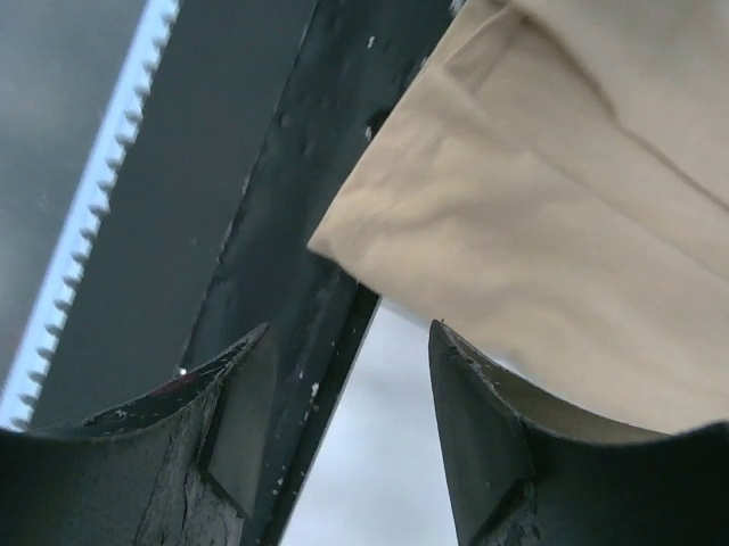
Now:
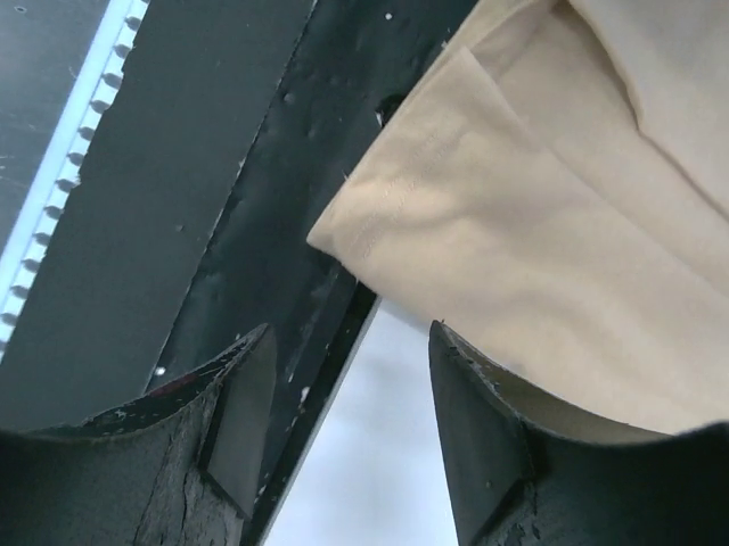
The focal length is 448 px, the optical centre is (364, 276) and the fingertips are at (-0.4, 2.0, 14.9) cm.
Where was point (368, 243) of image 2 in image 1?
[362, 245]
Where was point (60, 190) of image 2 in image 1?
[93, 214]
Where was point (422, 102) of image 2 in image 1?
[400, 114]
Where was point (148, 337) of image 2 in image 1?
[171, 341]
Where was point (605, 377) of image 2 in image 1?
[604, 362]
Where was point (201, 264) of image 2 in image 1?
[215, 273]
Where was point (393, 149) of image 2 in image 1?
[378, 157]
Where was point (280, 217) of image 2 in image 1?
[283, 227]
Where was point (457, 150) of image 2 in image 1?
[438, 155]
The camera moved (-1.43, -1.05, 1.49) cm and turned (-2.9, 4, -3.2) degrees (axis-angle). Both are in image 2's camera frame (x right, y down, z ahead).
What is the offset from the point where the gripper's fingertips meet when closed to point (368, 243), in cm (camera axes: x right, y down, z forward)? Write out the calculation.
Same point in image 1: (362, 245)
Lens distortion: small
Corrected for the turn = (362, 245) rotated by (2.9, -4, 3.2) degrees = (333, 221)
Parallax in x = 333 − 368 = -35 px
Pixels from centre = 333 − 364 = -31 px
Depth = (focal length × move right − pixels from centre × move ahead) ÷ parallax = (448 × (-1.43) − (-31) × 1.49) ÷ (-35) = (-640.64 − (-46.19)) ÷ (-35) = -594.45 ÷ (-35) = 17.0 cm
Right of the camera = (x − centre x) × depth ÷ focal length = (368 − 364) × 17.0 ÷ 448 = 0.2 cm
Down from the camera = (y − centre y) × depth ÷ focal length = (243 − 276) × 17.0 ÷ 448 = -1.3 cm
From the fingertips = (right, down, depth) − fingertips = (0.2, -1.3, 17.0) − (-0.4, 2.0, 14.9) = (0.6, -3.3, 2.1) cm
Would closing now pinch that exact spot? no
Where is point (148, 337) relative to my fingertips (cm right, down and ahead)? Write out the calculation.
Same point in image 1: (171, 341)
Lens distortion: small
Corrected for the turn = (171, 341) rotated by (2.9, -4, 3.2) degrees = (131, 308)
Parallax in y = 308 − 337 = -29 px
Pixels from centre = 308 − 276 = 32 px
Depth = (focal length × move down − pixels from centre × move ahead) ÷ parallax = (448 × (-1.05) − 32 × 1.49) ÷ (-29) = (-470.4 − 47.68) ÷ (-29) = -518.08 ÷ (-29) = 17.9 cm
Right of the camera = (x − centre x) × depth ÷ focal length = (148 − 364) × 17.9 ÷ 448 = -8.6 cm
Down from the camera = (y − centre y) × depth ÷ focal length = (337 − 276) × 17.9 ÷ 448 = 2.4 cm
From the fingertips = (right, down, depth) − fingertips = (-8.6, 2.4, 17.9) − (-0.4, 2.0, 14.9) = (-8.2, 0.4, 3.0) cm
Would closing now pinch that exact spot? no
